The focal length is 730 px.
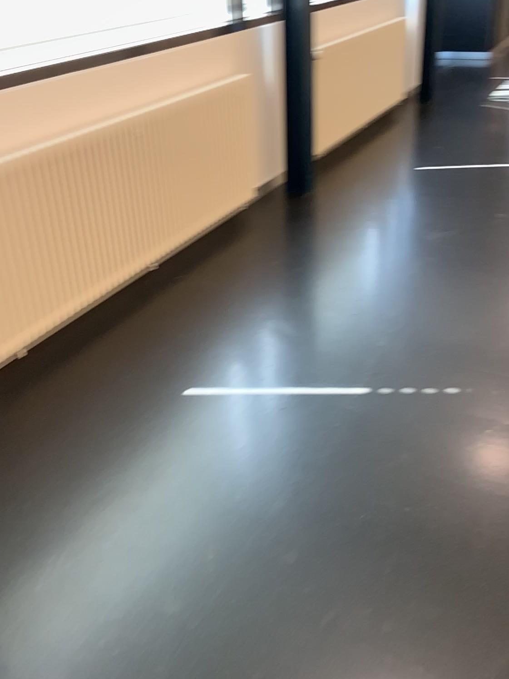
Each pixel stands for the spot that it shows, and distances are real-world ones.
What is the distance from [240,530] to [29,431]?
92cm

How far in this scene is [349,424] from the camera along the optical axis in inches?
101

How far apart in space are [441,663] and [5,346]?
1.99 m

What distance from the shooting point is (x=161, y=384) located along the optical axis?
2.85 m

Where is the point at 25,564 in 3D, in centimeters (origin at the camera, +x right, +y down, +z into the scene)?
(-63, 62, 204)

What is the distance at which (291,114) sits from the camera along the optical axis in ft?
15.5

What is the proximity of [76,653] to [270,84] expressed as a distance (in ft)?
12.2

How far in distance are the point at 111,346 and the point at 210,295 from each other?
610 millimetres

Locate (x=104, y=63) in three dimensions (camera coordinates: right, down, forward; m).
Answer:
(-0.69, -1.27, 3.27)

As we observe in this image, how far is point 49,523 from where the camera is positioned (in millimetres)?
2180

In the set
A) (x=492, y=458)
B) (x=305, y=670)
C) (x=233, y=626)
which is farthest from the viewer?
(x=492, y=458)

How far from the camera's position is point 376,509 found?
2.18 m

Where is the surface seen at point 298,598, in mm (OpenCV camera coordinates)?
(112, 665, 1908)

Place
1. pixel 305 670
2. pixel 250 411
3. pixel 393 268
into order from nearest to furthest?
pixel 305 670, pixel 250 411, pixel 393 268

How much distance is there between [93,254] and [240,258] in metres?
0.91

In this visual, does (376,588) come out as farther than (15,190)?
No

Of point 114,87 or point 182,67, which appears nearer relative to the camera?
point 114,87

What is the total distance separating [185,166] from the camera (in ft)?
12.6

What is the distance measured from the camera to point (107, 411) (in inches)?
106

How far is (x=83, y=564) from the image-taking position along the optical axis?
80.1 inches

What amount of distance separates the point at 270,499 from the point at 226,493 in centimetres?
14

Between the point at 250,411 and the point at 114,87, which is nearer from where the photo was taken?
the point at 250,411

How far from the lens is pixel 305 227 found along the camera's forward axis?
14.1 feet
